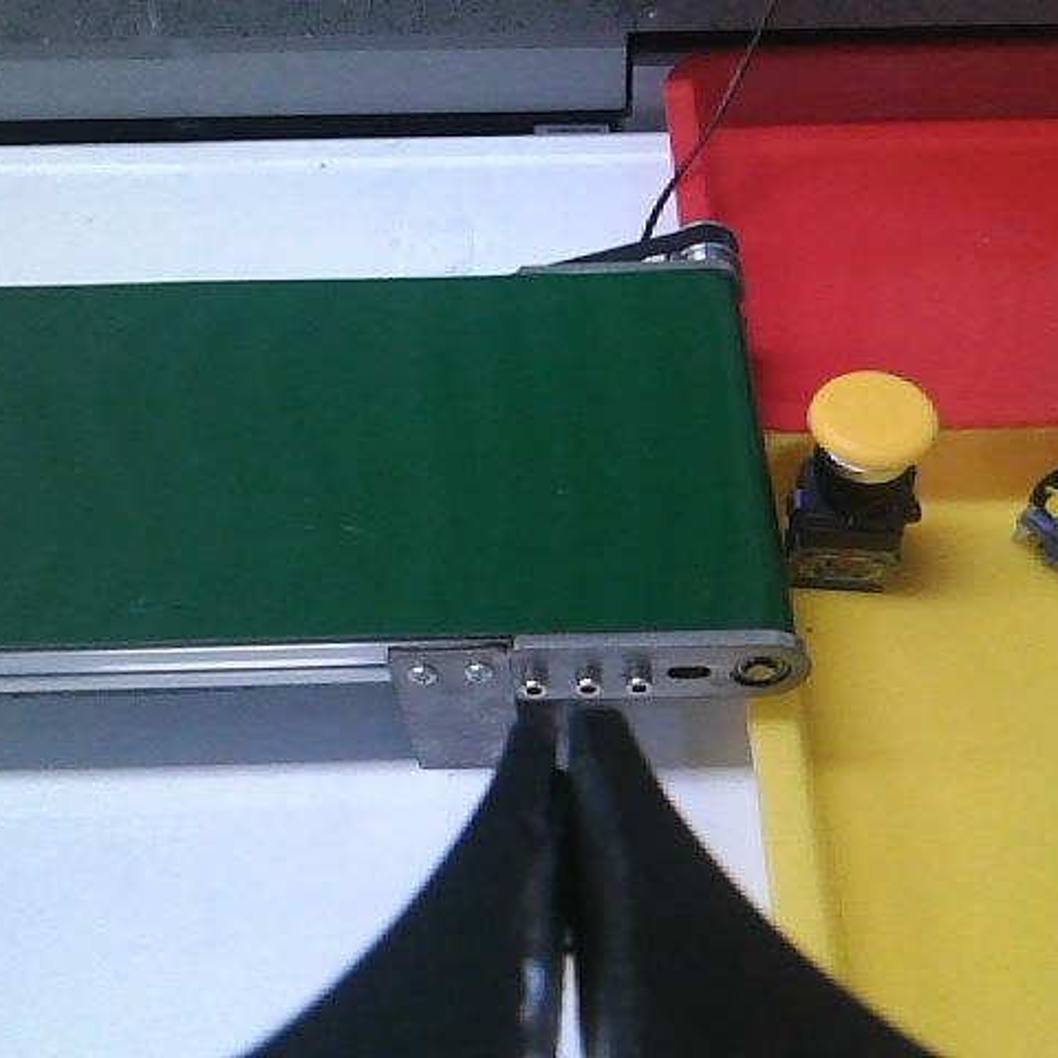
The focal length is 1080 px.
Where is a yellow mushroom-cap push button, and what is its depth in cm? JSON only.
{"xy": [873, 424], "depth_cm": 32.5}
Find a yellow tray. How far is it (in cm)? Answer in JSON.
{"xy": [1017, 770], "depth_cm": 33.5}
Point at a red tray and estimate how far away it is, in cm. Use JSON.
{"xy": [988, 221], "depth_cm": 50.5}
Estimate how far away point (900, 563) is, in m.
0.386
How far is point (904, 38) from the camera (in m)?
0.527
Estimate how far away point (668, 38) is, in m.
0.527
